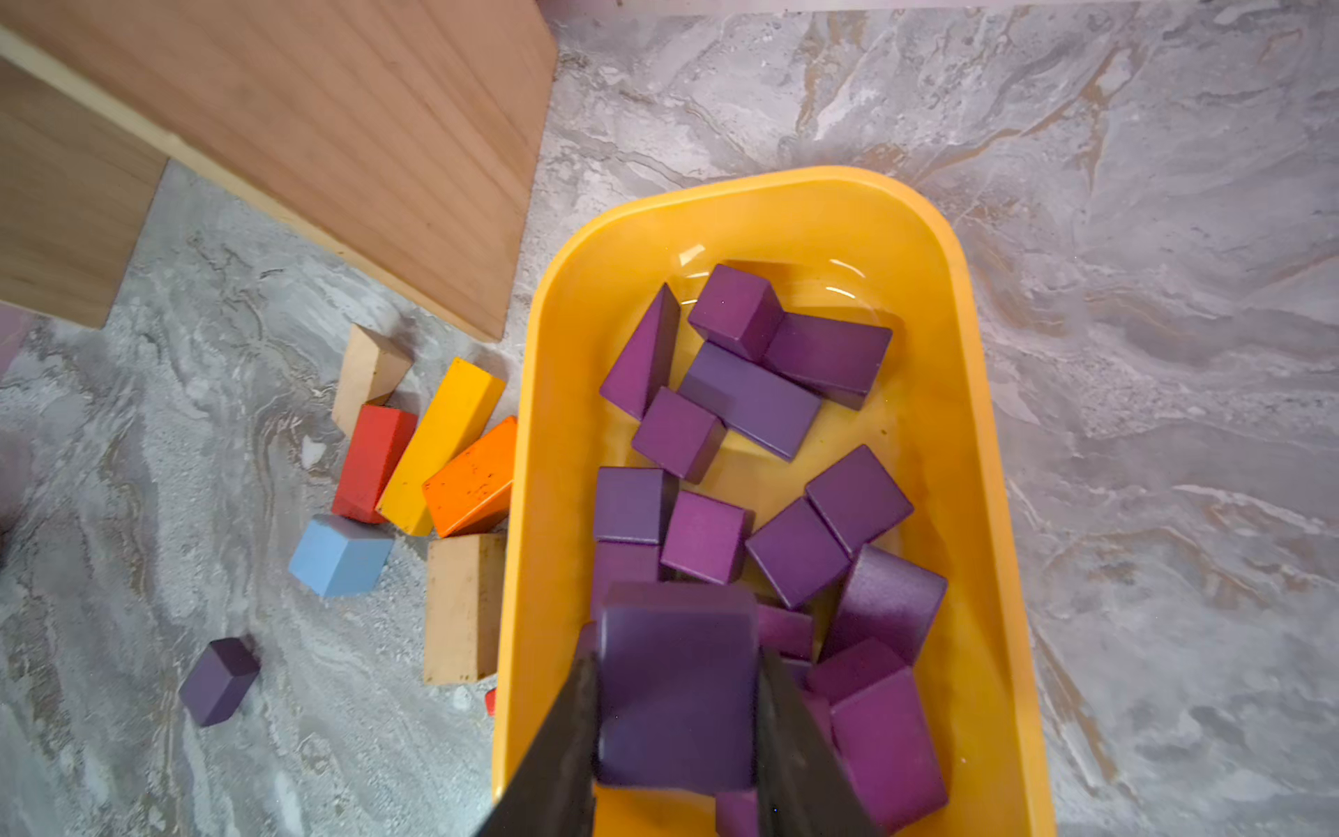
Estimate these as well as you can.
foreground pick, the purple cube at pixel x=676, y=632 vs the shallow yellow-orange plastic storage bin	The purple cube
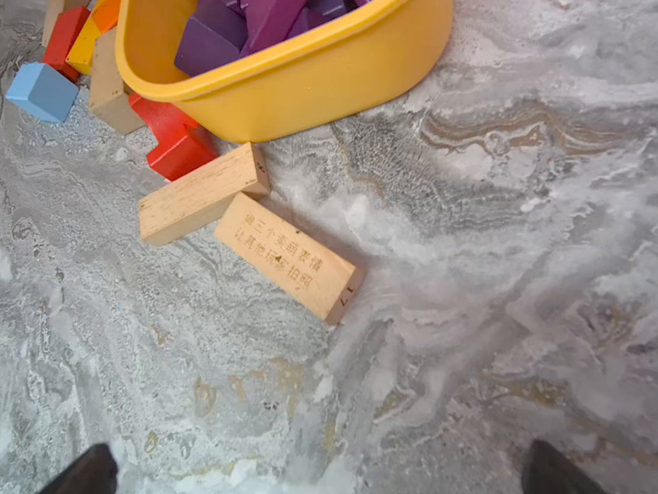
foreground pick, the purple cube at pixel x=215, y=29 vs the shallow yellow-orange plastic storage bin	The shallow yellow-orange plastic storage bin
